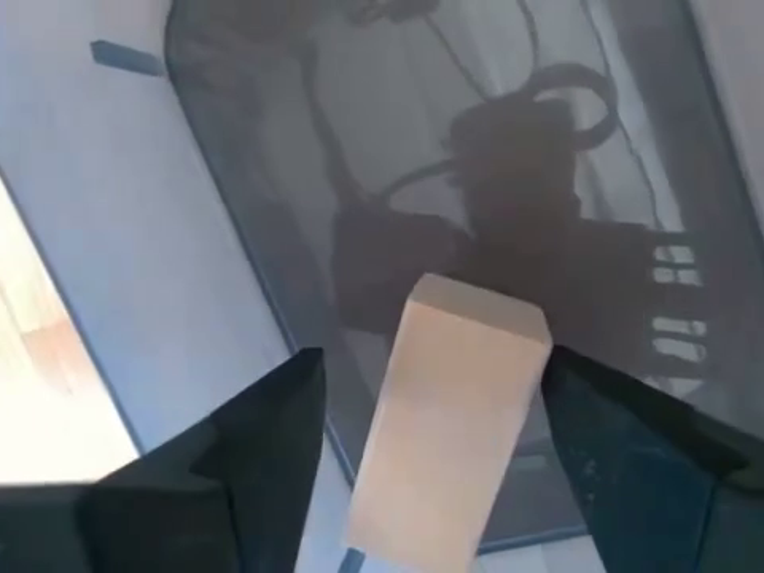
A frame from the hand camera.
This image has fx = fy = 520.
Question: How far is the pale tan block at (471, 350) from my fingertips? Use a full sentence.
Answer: The pale tan block at (471, 350) is located 1.5 centimeters from the end effector's fingertips.

